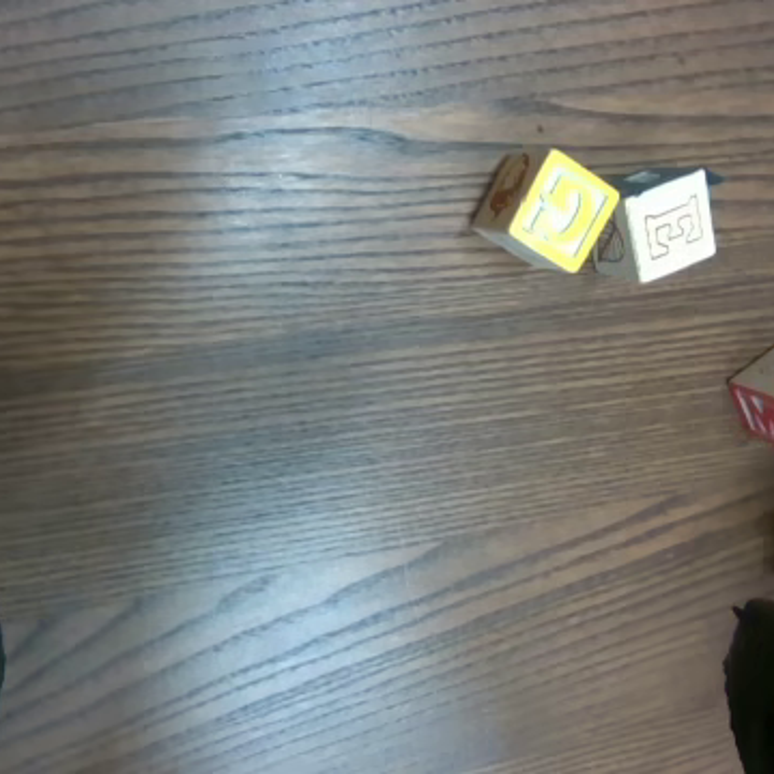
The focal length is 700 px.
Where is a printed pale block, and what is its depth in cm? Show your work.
Position in the image: (658, 235)
Edge pixels: (608, 229), (711, 219)
Size in pixels = √((711 - 608)² + (229 - 219)²) = 103 px
True size ≈ 3.4 cm
Depth = focal length · true size / size in pixels = 700 · 3.4 / 103 = 23.1 cm
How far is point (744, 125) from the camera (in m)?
0.262
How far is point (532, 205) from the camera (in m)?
0.217
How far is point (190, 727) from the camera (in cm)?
27.8
